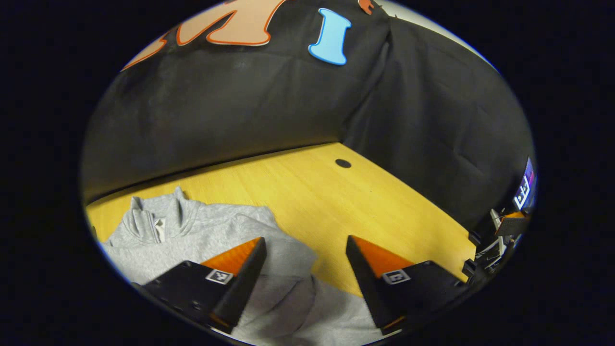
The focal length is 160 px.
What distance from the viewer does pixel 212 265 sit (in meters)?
0.07

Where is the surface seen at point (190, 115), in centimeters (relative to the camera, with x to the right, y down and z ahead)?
(-21.2, -12.8, 19.8)

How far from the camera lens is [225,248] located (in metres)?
0.17

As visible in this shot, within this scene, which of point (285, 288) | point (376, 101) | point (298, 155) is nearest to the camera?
point (285, 288)

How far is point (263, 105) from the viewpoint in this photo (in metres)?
0.29

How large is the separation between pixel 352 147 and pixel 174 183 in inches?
26.25

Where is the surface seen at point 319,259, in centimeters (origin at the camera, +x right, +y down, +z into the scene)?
(1.7, 13.2, 18.7)

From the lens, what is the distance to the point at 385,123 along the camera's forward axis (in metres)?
0.61

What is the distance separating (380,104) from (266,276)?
0.76 metres

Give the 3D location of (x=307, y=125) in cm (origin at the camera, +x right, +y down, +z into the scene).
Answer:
(0.0, -16.8, 41.7)

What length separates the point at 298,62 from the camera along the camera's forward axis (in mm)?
262

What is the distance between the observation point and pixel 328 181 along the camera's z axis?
1.142ft

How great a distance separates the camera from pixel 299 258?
0.567 feet

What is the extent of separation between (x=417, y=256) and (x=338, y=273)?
168 millimetres

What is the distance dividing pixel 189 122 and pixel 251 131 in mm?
144

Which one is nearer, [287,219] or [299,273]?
[299,273]

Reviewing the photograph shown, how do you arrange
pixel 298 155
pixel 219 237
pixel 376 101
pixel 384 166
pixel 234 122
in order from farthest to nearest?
pixel 384 166 > pixel 376 101 > pixel 298 155 > pixel 234 122 > pixel 219 237

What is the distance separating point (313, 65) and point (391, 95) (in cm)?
44.0

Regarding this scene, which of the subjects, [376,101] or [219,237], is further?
[376,101]

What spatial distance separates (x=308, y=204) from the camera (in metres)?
0.27

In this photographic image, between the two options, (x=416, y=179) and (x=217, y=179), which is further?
(x=416, y=179)

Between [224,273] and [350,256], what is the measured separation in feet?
0.37

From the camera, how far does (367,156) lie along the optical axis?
0.74 meters
